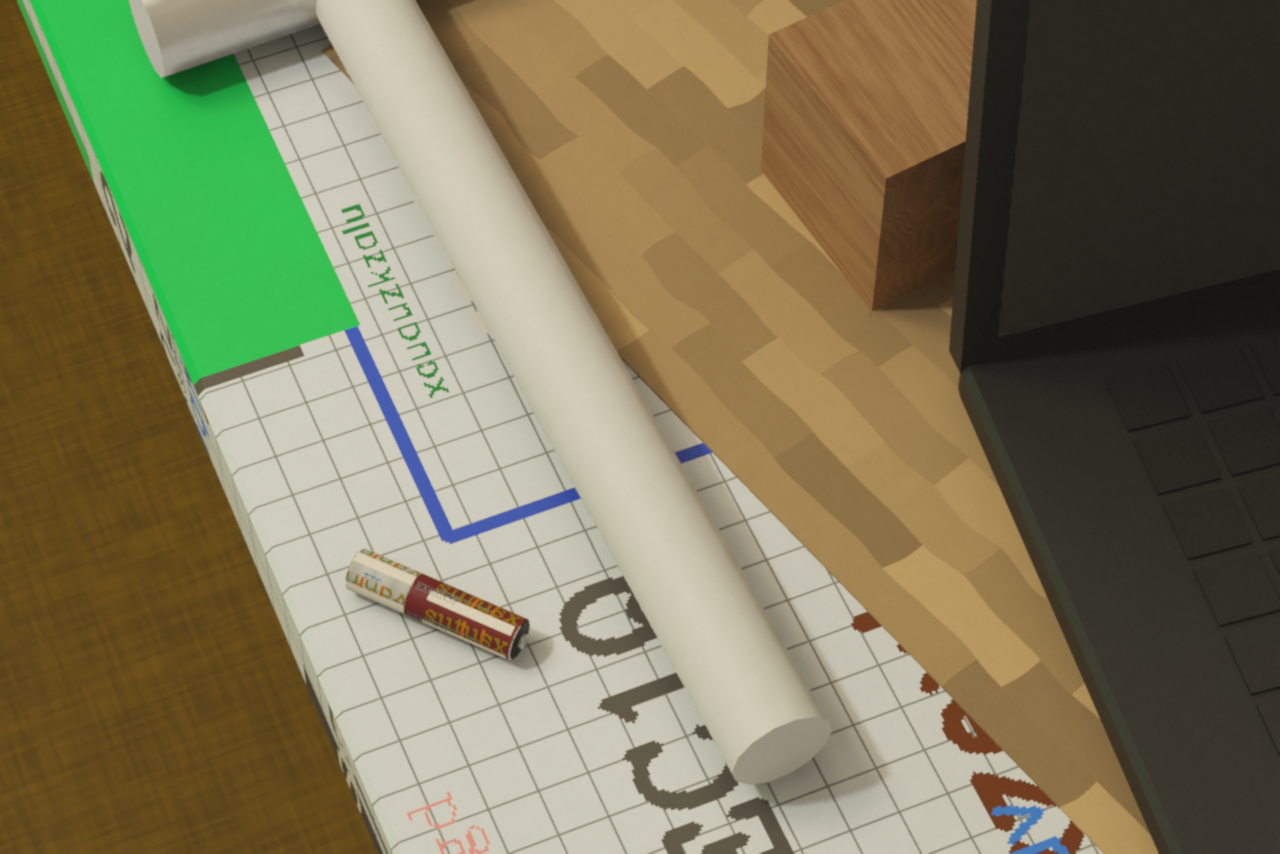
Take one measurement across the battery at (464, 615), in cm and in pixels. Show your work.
Real size ≈ 4.6 cm
Endpoints: (350, 566), (526, 643)
Apparent size = √((526 − 350)² + (643 − 566)²) = 192 px
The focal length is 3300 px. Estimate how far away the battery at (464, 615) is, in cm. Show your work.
Distance = focal length × real size / apparent size = 3300 × 4.6 / 192 = 79.1 cm
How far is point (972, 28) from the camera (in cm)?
81.2
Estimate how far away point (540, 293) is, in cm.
79.9
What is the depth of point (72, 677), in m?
1.76
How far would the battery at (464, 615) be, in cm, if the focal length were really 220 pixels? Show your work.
Distance = focal length × real size / apparent size = 220 × 4.6 / 192 = 5.3 cm
